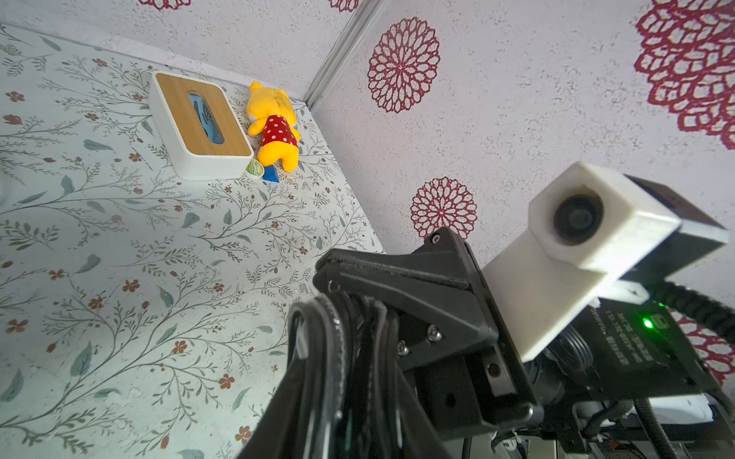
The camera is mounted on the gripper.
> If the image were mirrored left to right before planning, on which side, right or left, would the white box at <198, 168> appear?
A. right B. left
A
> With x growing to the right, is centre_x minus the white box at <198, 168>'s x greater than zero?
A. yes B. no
A
